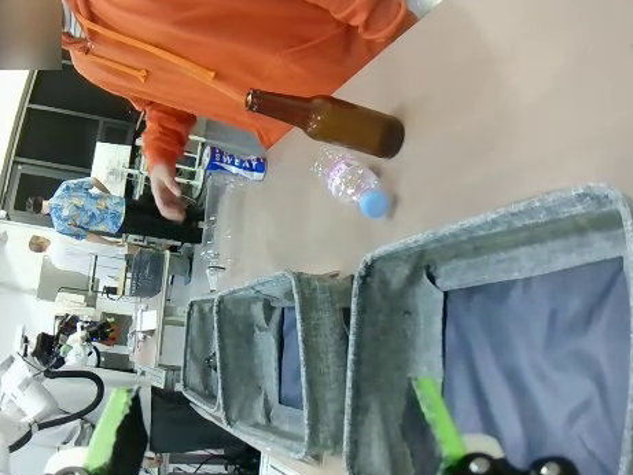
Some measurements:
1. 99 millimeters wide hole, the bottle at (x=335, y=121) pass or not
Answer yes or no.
yes
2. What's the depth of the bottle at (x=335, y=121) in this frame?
541 millimeters
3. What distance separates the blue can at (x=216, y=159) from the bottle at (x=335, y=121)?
517 millimeters
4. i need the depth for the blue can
1024 millimeters
